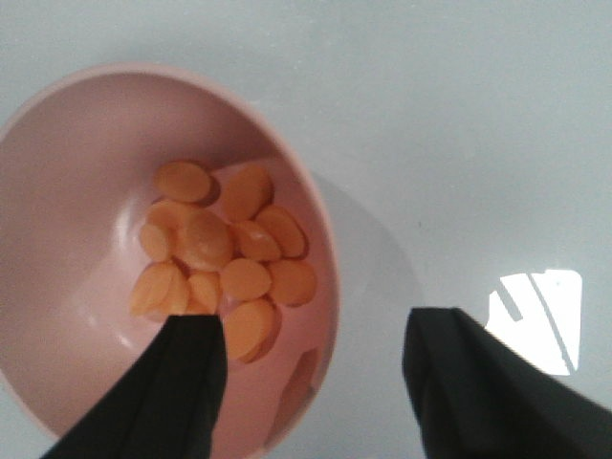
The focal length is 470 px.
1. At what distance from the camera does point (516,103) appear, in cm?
About 17.3 cm
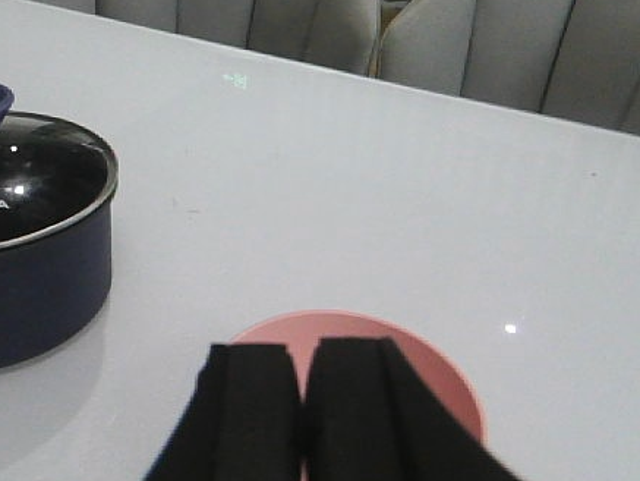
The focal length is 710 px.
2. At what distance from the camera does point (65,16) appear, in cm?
About 97.3 cm
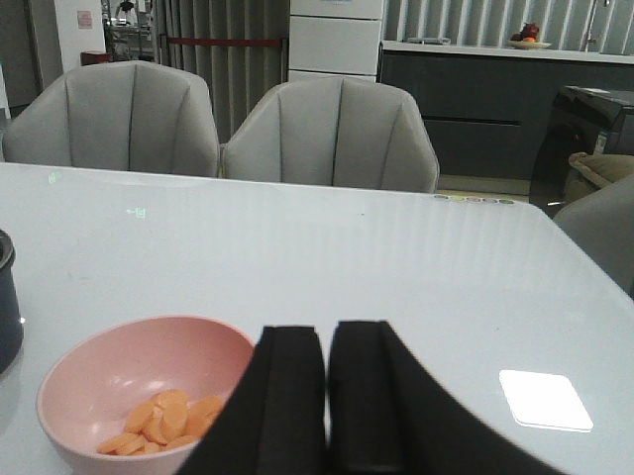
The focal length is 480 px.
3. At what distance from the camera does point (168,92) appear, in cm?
About 114.1 cm
